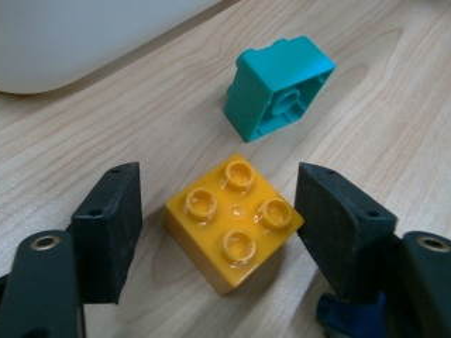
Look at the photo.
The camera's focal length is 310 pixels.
Looking at the glossy studded yellow brick located at (233, 223), how wide is it?
Answer:
3.5 centimeters
Let me know the depth of the glossy studded yellow brick located at (233, 223).
Answer:
9.2 centimeters
